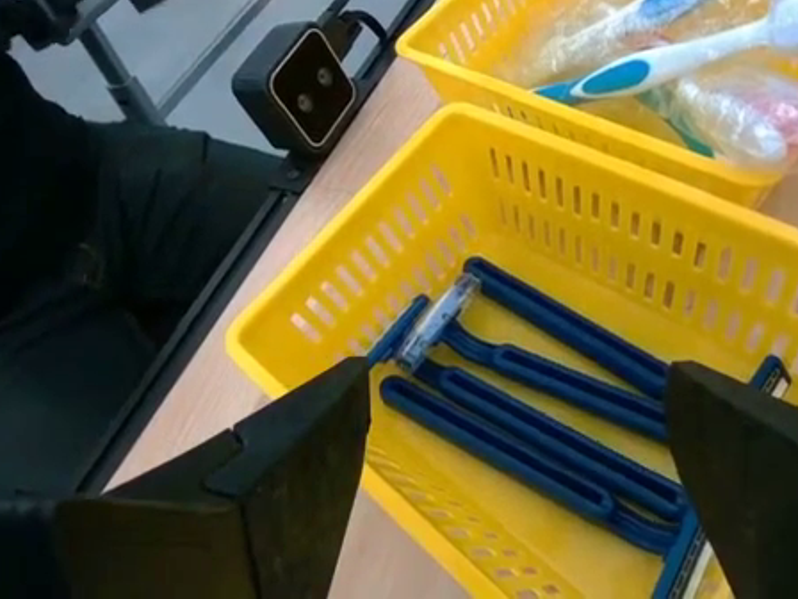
Which way, and how far, should the hand shift sideways to be centered on the yellow bin at column 722, row 287?
[A] 0.067 m to the left
[B] 0.067 m to the right
B

Tell me how much farther the gripper must advance to line up with the yellow bin at column 722, row 287.
[A] 0.109 m
[B] 0.035 m
[C] 0.020 m
[D] 0.062 m
D

